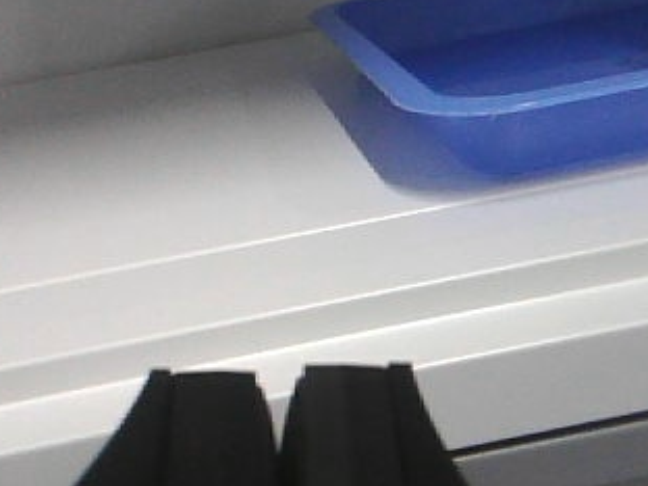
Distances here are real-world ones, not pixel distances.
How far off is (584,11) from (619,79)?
0.812 feet

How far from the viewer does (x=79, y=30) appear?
2.051 ft

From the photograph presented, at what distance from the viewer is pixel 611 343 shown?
25.1cm

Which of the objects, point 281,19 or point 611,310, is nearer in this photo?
point 611,310

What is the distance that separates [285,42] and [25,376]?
0.399 meters

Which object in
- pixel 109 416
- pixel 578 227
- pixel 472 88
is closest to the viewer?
pixel 109 416

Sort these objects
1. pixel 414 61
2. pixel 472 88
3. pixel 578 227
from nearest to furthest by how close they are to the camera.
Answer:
1. pixel 578 227
2. pixel 472 88
3. pixel 414 61

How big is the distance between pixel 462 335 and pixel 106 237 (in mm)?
139

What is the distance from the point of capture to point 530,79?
44.4 cm

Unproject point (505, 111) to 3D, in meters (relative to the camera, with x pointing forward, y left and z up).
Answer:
(0.306, -0.054, 0.039)

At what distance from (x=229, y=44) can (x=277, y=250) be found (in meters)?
0.361

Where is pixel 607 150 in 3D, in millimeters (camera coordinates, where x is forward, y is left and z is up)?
(327, -89, 29)

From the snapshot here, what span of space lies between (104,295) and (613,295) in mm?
139

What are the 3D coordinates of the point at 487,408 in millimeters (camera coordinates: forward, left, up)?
(251, -39, -39)

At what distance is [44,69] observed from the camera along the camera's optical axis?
2.063ft

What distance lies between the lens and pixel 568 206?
304 mm

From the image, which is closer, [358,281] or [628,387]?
[628,387]

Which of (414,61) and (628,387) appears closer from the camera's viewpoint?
(628,387)

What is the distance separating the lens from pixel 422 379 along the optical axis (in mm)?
247

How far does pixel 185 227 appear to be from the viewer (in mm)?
341

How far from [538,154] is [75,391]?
15.9 centimetres

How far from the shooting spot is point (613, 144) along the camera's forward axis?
325 millimetres

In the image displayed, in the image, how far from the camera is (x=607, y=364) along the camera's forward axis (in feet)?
0.827
